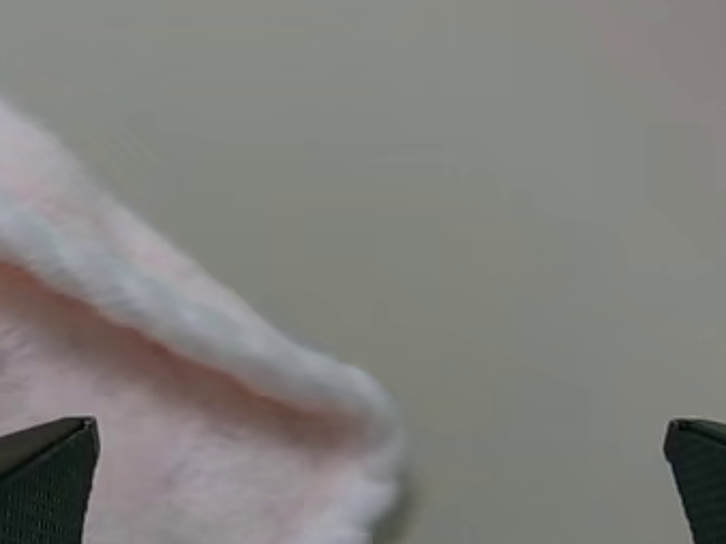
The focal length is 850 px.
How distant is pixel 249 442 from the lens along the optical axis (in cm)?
14.0

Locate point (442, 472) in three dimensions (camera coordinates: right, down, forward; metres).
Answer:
(0.014, 0.037, 0.154)

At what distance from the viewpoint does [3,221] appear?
13.3cm

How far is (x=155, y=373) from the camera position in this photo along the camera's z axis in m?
0.138

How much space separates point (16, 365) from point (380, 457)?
0.205ft

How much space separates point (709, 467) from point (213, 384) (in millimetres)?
80

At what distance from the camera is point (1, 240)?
0.132 m

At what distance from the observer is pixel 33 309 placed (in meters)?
0.132

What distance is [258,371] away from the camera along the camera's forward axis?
14.2 centimetres

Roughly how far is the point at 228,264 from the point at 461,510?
62 mm

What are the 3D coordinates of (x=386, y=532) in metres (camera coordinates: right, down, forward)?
(0.004, 0.045, 0.143)

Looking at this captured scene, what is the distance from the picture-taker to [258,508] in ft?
0.442

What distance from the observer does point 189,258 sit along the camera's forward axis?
0.501ft

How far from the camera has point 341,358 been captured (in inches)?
6.21

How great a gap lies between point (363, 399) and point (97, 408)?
45 millimetres

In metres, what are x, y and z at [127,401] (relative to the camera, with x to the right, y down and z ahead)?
(-0.038, 0.021, 0.133)
